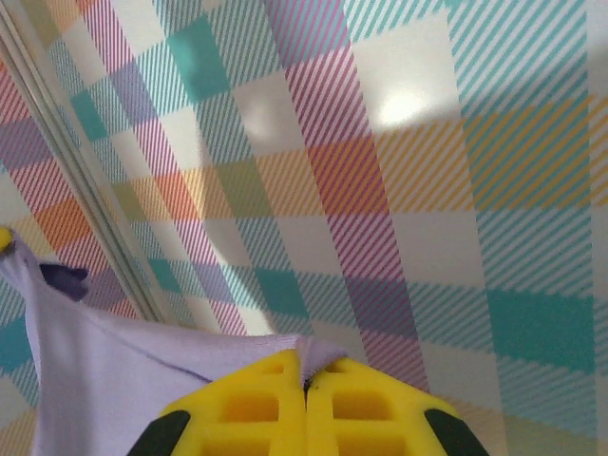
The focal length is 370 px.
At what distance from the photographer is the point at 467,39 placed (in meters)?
0.292

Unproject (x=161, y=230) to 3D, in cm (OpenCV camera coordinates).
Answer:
(-26.9, 0.2, 72.9)

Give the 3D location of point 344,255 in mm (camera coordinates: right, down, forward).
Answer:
(57, 33, 475)

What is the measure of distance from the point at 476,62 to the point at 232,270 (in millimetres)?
479

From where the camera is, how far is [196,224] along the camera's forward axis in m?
0.647

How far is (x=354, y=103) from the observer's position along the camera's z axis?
14.70 inches

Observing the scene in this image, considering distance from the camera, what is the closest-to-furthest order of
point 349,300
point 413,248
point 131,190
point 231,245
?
1. point 413,248
2. point 349,300
3. point 231,245
4. point 131,190

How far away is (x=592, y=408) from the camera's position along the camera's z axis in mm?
370

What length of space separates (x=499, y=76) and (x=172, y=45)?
39.6cm

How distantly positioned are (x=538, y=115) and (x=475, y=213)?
9.9 centimetres

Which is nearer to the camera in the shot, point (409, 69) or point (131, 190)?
point (409, 69)

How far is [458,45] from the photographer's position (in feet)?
0.976

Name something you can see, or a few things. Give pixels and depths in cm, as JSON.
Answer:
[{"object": "plaid wall", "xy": [381, 191], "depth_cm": 40.1}]

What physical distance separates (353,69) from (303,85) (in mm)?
63

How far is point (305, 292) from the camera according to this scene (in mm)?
554

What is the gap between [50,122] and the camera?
750mm

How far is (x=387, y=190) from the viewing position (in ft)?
1.300

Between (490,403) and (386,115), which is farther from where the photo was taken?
(490,403)
